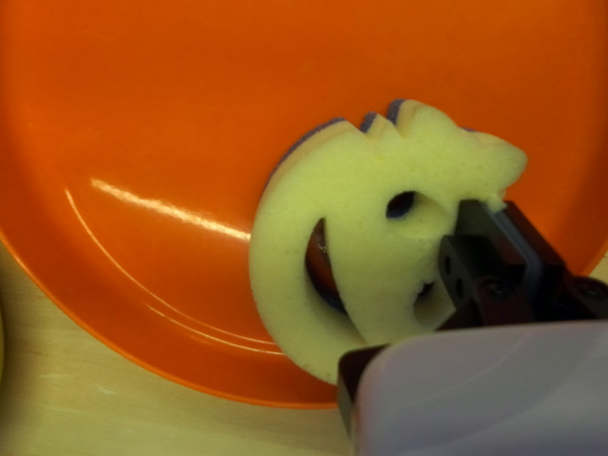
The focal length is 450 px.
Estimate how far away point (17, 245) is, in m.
0.17
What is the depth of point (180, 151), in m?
0.18
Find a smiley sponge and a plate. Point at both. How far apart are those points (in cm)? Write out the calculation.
Smiley sponge: at (381, 169), depth ≈ 14.7 cm
Plate: at (111, 110), depth ≈ 17.5 cm
Offset in the image plane ≈ 10.4 cm
Depth offset = 17.5 − 14.7 = 2.8 cm
Distance = √(offset in the image plane² + depth offset²) = √(10.4² + 2.8²) = 10.8 cm
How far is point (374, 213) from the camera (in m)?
0.15
